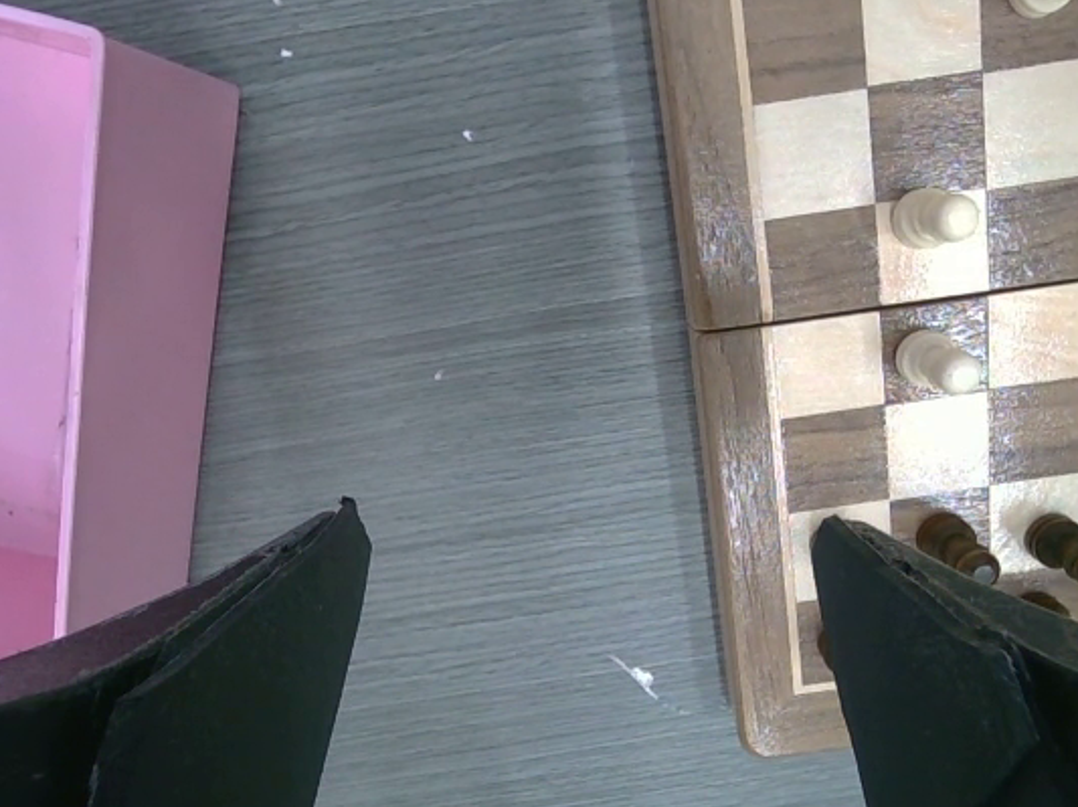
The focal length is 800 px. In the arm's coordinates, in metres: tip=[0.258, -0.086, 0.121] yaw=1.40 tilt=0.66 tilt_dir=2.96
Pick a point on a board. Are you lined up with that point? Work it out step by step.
Board: at (838, 79)
Going straight down, the gripper lands at: (594, 419)
Error right in the image ≈ 0.063 m
Error up in the image ≈ 0.097 m
Image right, in the arm's axes = (cos(yaw), sin(yaw)) = (cos(1.40), sin(1.40)) = (0.170, 0.985)
Image up, in the arm's axes = (-sin(yaw), cos(yaw)) = (-0.985, 0.170)
Move = error right × image right + error up × image up = 0.063 × (0.170, 0.985) + 0.097 × (-0.985, 0.170) = (-0.085, 0.079) m
Target = tip + move = (0.258, -0.086) + (-0.085, 0.079) = (0.173, -0.007) m
Distance to move = √((-0.085)² + 0.079²) = 0.116 m
Lined up (within 0.02 m)? 0.116 ≥ 0.02, so no
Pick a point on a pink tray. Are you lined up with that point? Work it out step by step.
Pink tray: at (96, 140)
Going straight down, the gripper lands at: (594, 419)
Error right in the image ≈ -0.103 m
Error up in the image ≈ 0.075 m
Image right, in the arm's axes = (cos(yaw), sin(yaw)) = (cos(1.40), sin(1.40)) = (0.170, 0.985)
Image up, in the arm's axes = (-sin(yaw), cos(yaw)) = (-0.985, 0.170)
Move = error right × image right + error up × image up = -0.103 × (0.170, 0.985) + 0.075 × (-0.985, 0.170) = (-0.091, -0.089) m
Target = tip + move = (0.258, -0.086) + (-0.091, -0.089) = (0.167, -0.175) m
Distance to move = √((-0.091)² + (-0.089)²) = 0.127 m
Lined up (within 0.02 m)? 0.127 ≥ 0.02, so no
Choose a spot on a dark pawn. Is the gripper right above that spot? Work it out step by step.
Dark pawn: at (1058, 543)
Going straight down, the gripper lands at: (594, 419)
Error right in the image ≈ 0.137 m
Error up in the image ≈ -0.030 m
Image right, in the arm's axes = (cos(yaw), sin(yaw)) = (cos(1.40), sin(1.40)) = (0.170, 0.985)
Image up, in the arm's axes = (-sin(yaw), cos(yaw)) = (-0.985, 0.170)
Move = error right × image right + error up × image up = 0.137 × (0.170, 0.985) + (-0.030) × (-0.985, 0.170) = (0.053, 0.130) m
Target = tip + move = (0.258, -0.086) + (0.053, 0.130) = (0.311, 0.044) m
Distance to move = √(0.053² + 0.130²) = 0.140 m
Lined up (within 0.02 m)? 0.140 ≥ 0.02, so no
